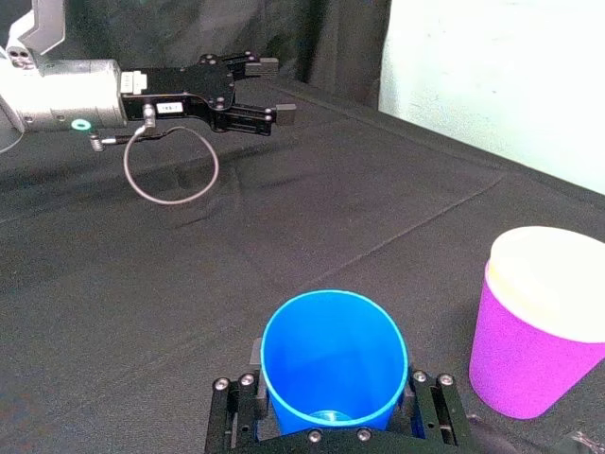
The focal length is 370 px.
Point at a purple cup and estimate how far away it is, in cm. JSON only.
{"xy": [525, 363], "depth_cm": 17.2}
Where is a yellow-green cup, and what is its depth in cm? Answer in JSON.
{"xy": [553, 285], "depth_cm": 16.0}
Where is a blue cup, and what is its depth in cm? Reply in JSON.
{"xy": [333, 359], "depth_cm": 18.5}
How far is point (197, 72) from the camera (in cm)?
33.8
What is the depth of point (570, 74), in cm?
58.9
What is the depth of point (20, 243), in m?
0.355
